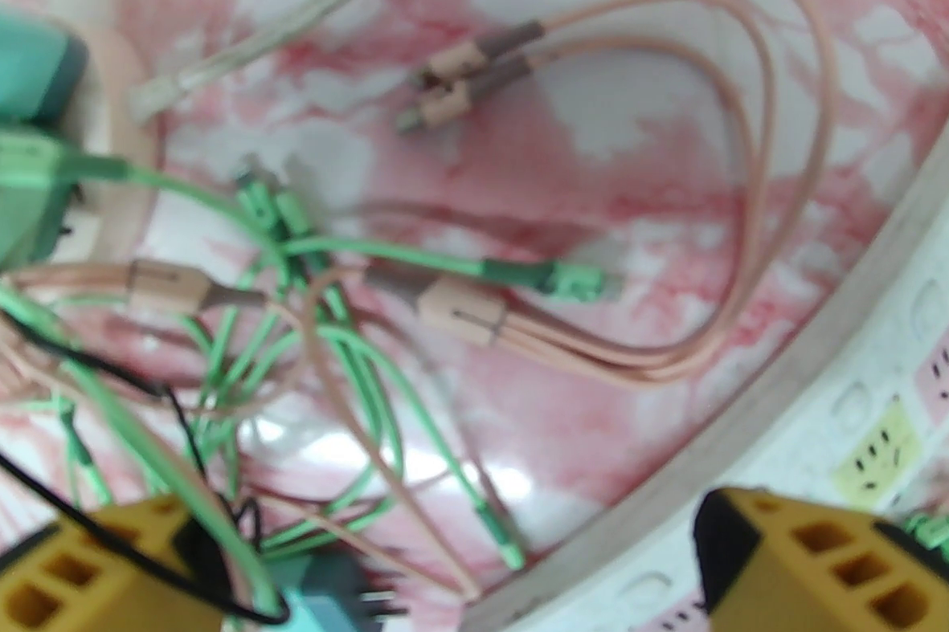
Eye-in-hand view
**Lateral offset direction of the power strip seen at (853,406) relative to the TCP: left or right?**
right

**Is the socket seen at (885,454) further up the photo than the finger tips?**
yes

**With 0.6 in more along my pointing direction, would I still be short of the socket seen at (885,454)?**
yes

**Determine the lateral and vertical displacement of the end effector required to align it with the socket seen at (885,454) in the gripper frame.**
right: 13.6 cm, then down: 2.6 cm

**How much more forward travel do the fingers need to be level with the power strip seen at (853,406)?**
about 3.3 cm

